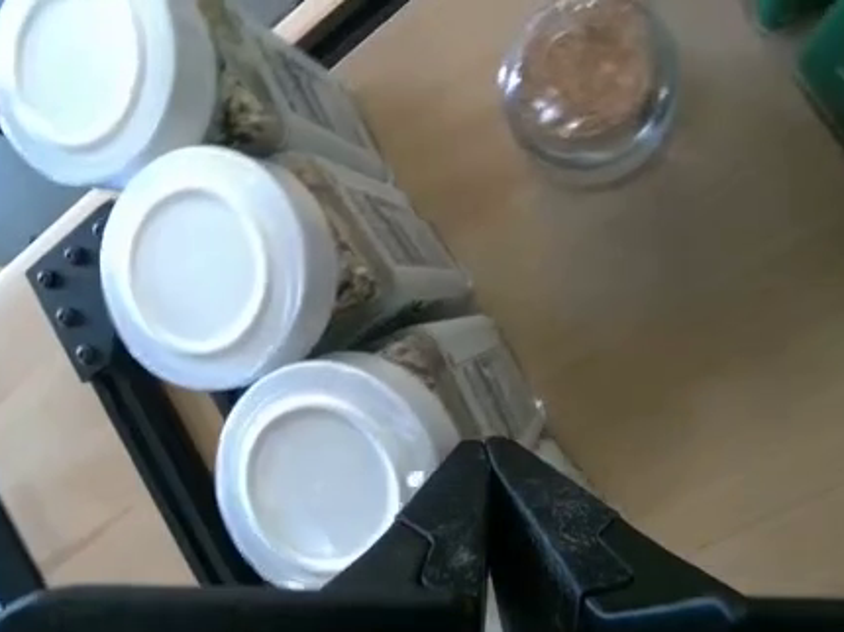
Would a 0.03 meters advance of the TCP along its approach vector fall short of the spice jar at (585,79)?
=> yes
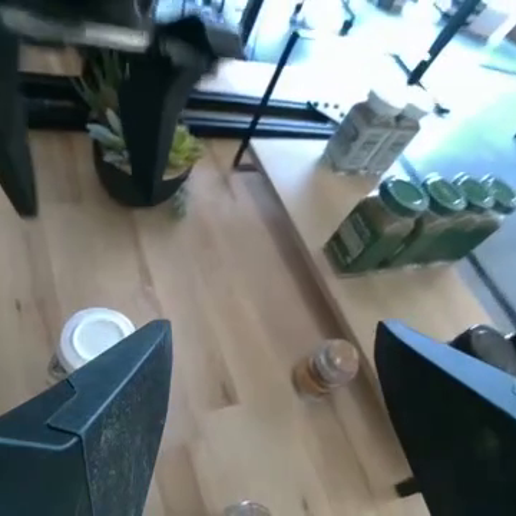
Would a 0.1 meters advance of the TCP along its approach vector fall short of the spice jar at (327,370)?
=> yes
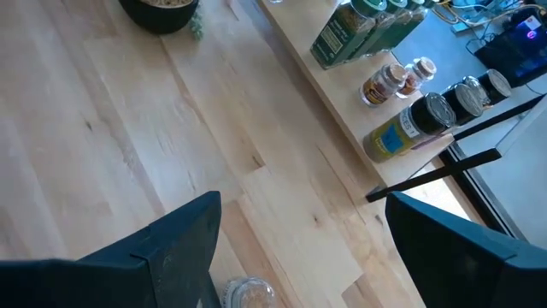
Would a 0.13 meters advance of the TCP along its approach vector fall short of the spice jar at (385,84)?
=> yes
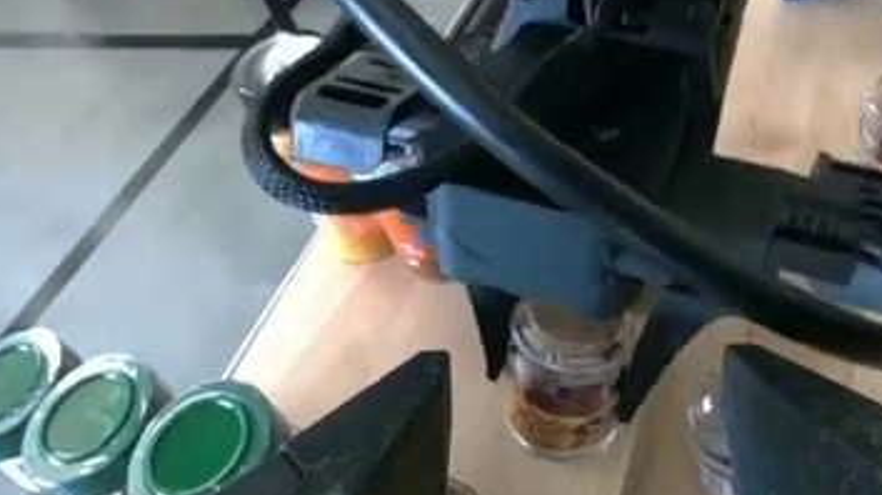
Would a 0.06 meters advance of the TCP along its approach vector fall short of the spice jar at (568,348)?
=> yes
